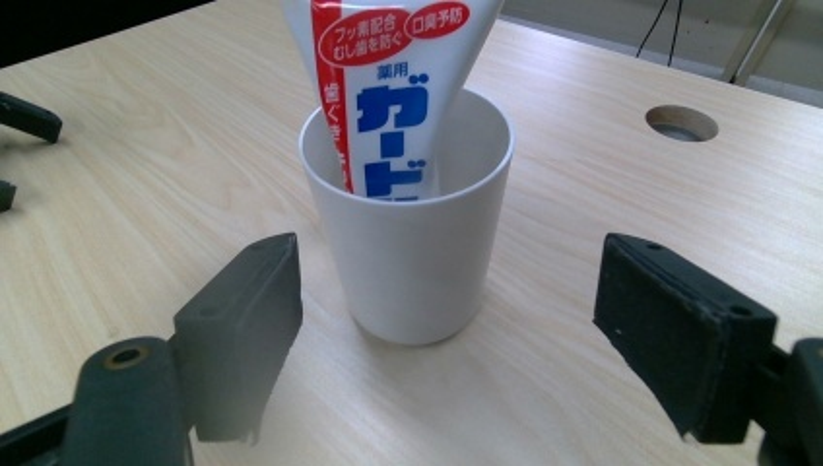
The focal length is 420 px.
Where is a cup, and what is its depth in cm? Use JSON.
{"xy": [410, 247], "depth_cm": 14.3}
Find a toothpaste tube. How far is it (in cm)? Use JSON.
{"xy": [389, 53], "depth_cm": 10.8}
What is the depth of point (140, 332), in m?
0.21
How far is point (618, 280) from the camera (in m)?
0.09
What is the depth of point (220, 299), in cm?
7.0
